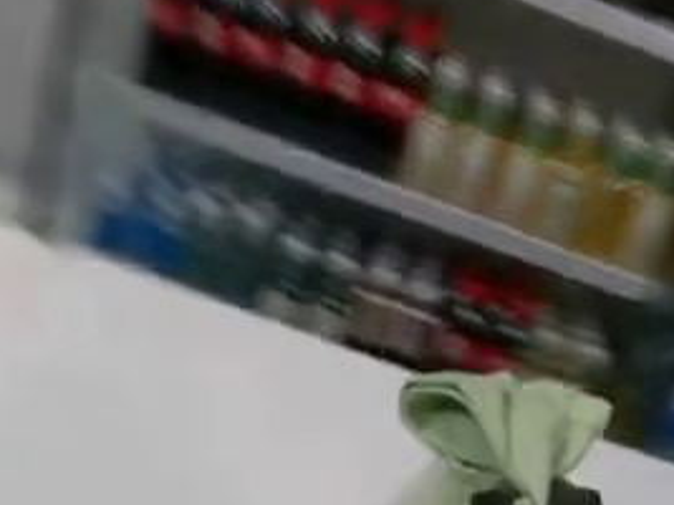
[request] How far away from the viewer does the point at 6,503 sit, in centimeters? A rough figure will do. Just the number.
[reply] 40
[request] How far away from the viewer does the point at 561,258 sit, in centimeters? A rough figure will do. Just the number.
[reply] 126
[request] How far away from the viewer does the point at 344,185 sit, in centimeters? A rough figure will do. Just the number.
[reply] 130
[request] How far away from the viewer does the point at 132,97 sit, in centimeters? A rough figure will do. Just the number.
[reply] 132
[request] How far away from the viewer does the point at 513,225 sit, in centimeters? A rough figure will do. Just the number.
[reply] 129
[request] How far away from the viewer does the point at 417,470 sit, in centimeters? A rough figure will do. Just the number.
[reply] 50
